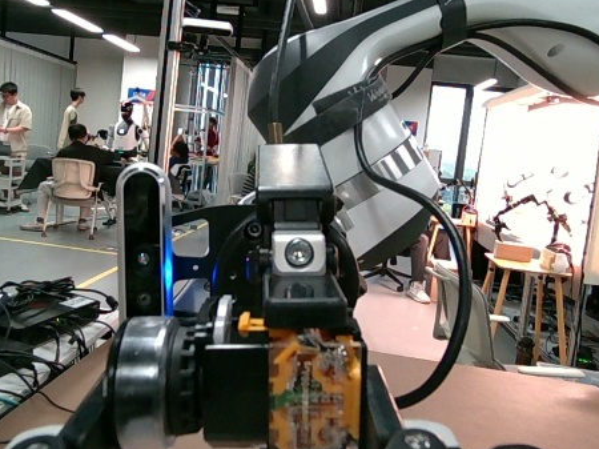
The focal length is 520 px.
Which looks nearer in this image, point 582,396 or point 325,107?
point 325,107

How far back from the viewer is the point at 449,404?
1.077 m

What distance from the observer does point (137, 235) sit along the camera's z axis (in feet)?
0.770

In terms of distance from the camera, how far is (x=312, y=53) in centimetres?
39.8

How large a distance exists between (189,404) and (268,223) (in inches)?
2.64

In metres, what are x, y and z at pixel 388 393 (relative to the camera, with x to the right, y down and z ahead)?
(0.023, 0.045, 0.141)

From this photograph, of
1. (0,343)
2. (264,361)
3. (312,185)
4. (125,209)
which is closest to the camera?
(264,361)

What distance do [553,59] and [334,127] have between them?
20.0 cm

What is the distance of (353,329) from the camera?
14.6 cm

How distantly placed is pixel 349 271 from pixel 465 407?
97.3cm

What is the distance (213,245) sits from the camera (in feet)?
0.922

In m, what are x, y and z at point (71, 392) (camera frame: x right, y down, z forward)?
(-0.415, 0.304, 0.933)

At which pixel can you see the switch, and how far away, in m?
(314, 395), 0.136 m

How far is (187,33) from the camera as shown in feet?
4.098

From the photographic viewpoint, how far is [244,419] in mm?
137

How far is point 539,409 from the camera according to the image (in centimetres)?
109.7

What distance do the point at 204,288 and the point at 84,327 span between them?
41.92 inches

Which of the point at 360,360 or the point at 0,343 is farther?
the point at 0,343
